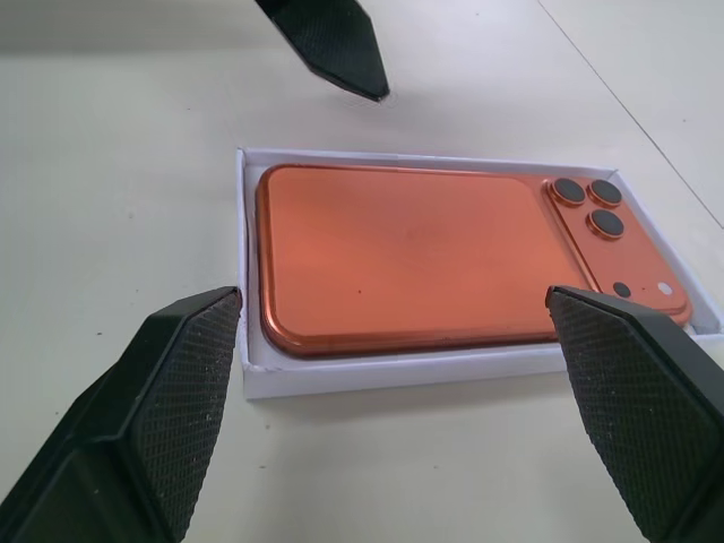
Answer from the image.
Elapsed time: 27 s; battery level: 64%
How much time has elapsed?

27 seconds have elapsed.

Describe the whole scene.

An orange phone, or a model of one, lies in a shallow white box on a pale surface, with its back and three dark camera lenses facing up. Dark gripper fingers with textured inner faces reach in from the lower left and lower right. Another dark pointed piece comes in from the top edge.

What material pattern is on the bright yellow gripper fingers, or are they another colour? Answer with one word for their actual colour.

Black

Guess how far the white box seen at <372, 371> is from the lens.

14.4 centimeters

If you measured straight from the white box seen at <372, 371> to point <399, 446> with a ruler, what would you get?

2.4 centimeters

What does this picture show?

It shows an orange phone-like object in an open white tray on a light surface, with dark gripper fingers around it.

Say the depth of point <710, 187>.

25.2 centimeters

